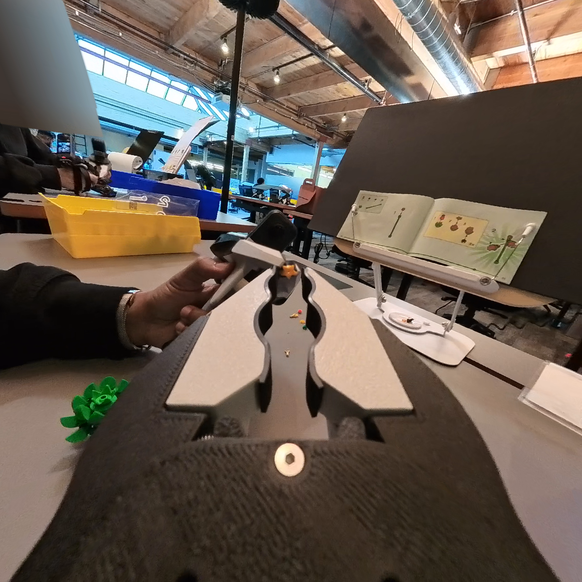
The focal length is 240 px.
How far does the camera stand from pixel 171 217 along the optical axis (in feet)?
2.005

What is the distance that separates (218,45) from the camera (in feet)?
15.540

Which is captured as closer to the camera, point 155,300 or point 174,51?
point 155,300

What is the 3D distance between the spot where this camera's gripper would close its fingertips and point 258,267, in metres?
0.036

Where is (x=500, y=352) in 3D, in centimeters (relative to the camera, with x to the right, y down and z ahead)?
(38.9, 11.4, 45.3)

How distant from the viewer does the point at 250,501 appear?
0.145 feet

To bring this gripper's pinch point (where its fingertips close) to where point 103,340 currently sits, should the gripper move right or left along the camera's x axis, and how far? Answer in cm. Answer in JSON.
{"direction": "left", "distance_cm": 19.9}

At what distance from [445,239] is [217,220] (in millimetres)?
861

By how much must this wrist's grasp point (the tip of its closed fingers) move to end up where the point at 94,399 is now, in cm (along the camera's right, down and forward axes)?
(-14.1, 9.2, 2.2)

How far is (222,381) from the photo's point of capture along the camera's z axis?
0.229ft

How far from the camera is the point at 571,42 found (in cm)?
313.9

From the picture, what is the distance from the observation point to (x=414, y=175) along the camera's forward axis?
0.419 metres

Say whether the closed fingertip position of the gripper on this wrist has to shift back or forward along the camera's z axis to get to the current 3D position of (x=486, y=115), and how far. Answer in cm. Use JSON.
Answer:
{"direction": "forward", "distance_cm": 22.2}

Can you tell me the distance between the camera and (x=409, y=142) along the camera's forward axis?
44.0 cm

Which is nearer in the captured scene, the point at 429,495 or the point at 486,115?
the point at 429,495

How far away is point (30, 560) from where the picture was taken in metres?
0.041

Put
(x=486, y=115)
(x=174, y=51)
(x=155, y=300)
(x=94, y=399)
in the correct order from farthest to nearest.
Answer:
(x=174, y=51) → (x=486, y=115) → (x=155, y=300) → (x=94, y=399)

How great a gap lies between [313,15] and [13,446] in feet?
10.895

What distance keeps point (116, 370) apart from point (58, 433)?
7.6 centimetres

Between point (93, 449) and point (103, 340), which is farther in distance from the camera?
point (103, 340)

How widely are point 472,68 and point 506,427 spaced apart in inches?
181.79

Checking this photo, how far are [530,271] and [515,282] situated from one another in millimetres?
20

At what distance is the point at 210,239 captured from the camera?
3.147 ft

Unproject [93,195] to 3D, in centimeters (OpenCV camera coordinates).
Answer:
(-74.1, -35.6, 91.4)

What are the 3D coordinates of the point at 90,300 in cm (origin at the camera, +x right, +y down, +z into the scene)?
(-20.6, 1.0, 25.1)

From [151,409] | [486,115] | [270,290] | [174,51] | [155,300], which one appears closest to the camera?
[151,409]

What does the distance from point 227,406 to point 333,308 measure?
0.054 metres
